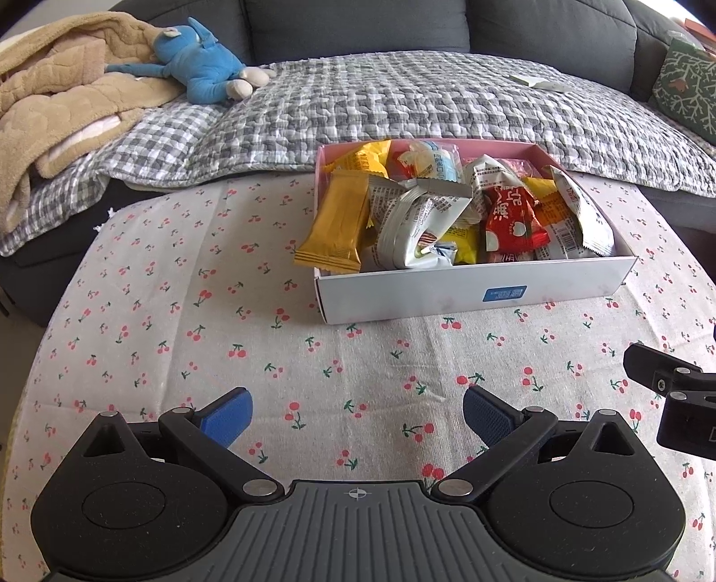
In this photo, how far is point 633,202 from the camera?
0.325 metres

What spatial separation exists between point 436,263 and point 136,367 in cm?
24.0

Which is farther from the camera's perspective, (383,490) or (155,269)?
(155,269)

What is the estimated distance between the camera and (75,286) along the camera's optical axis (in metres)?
0.288

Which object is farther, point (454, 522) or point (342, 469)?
point (342, 469)

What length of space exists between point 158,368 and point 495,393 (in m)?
0.241

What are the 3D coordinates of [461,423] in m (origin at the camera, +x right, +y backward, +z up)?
(0.060, -0.180, -0.066)

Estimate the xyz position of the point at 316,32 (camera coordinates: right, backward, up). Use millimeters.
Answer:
(-102, -590, 664)

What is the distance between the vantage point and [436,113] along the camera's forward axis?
0.352 m

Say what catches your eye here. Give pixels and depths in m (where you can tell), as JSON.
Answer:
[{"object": "blue plush toy", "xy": [202, 63], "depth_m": 0.482}, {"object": "checked quilt", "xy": [403, 99], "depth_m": 0.364}, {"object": "long yellow packet", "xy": [338, 228], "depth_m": 0.207}, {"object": "tan blanket", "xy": [58, 103]}, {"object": "silver-white packet", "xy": [416, 215], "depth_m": 0.189}, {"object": "table", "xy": [179, 314], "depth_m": 0.254}]

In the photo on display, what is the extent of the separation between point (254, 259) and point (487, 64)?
644 mm

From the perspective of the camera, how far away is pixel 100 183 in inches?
14.20

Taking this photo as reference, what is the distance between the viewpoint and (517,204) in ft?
0.695

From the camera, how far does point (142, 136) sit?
383 mm

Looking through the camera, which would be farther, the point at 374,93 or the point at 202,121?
the point at 202,121

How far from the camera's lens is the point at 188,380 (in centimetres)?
21.6

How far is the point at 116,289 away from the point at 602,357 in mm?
440

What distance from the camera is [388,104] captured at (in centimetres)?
36.3
